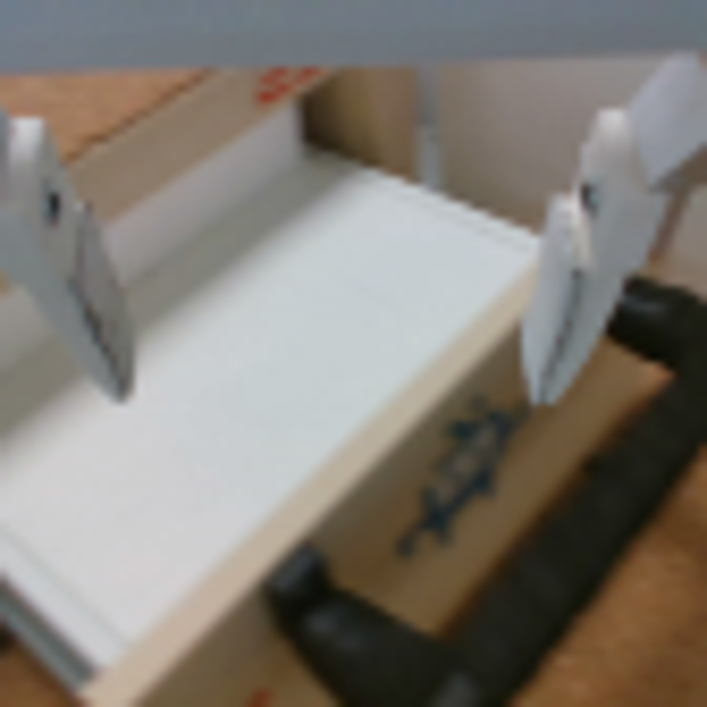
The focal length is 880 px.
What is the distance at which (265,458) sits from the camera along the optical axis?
0.41 m

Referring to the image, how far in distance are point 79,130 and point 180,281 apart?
0.367 ft

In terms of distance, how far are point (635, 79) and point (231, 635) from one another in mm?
394

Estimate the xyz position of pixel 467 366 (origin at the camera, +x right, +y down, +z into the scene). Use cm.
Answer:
(4.0, 0.4, 33.7)

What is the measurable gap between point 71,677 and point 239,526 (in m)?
0.11

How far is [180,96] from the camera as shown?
16.69 inches

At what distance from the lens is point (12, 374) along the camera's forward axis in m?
0.46

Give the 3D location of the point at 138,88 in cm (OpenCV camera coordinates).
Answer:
(-10.7, -12.8, 42.8)

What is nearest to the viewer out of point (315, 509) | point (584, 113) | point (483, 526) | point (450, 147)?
point (315, 509)

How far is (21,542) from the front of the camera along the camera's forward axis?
1.285ft

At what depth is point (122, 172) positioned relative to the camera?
0.41 meters

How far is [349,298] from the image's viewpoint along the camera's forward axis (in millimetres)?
473

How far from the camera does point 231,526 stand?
0.38 meters

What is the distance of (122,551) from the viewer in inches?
15.02

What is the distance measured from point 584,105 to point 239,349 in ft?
0.87

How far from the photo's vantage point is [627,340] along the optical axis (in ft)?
1.26

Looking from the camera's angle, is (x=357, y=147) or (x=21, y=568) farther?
(x=357, y=147)

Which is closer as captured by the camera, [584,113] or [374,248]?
[374,248]

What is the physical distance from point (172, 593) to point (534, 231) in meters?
0.37

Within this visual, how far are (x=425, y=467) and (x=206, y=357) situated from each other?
15.8 cm

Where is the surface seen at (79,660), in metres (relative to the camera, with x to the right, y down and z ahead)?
(-0.128, 0.139, 0.406)

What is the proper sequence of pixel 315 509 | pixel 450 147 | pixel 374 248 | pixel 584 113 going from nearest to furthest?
pixel 315 509
pixel 374 248
pixel 584 113
pixel 450 147

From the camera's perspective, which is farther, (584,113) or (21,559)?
(584,113)
